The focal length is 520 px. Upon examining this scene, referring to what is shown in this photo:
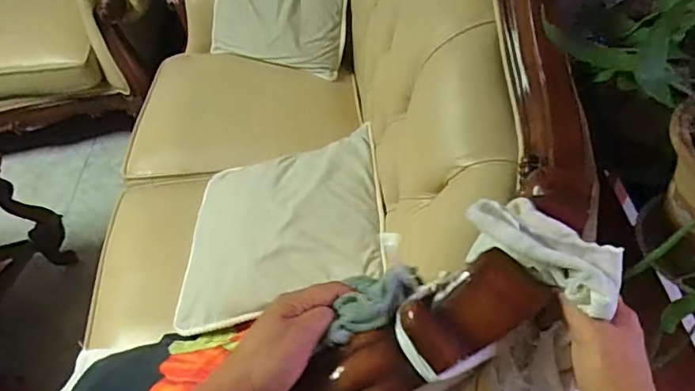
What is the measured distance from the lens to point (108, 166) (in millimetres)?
2113

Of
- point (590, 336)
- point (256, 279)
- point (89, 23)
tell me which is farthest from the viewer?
point (89, 23)

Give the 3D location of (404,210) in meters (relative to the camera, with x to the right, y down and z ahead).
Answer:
(0.089, 0.023, 0.825)

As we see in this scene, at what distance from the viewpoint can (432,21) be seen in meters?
0.842

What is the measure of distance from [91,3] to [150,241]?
104.9 centimetres

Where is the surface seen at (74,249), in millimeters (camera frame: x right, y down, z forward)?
(-904, 179, 1736)

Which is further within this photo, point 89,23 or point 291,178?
point 89,23

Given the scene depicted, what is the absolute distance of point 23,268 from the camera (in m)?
1.613

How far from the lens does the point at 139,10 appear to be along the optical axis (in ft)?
6.163

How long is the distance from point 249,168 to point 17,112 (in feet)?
4.308

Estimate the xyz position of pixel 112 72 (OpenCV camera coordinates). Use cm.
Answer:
(-87.7, -45.8, 195.5)

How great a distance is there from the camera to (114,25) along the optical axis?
1.866 m

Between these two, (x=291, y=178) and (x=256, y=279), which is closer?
(x=256, y=279)

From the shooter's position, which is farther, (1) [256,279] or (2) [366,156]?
(2) [366,156]

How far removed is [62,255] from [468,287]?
5.420ft

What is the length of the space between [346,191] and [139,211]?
1.764 feet

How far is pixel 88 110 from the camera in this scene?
2083mm

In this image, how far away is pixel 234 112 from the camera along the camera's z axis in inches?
59.23

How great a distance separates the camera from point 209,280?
40.94 inches

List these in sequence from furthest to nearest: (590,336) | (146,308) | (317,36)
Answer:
1. (317,36)
2. (146,308)
3. (590,336)

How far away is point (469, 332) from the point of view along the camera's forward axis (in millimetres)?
396

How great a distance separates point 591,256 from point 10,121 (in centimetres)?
222.9

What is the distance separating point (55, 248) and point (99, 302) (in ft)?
2.254
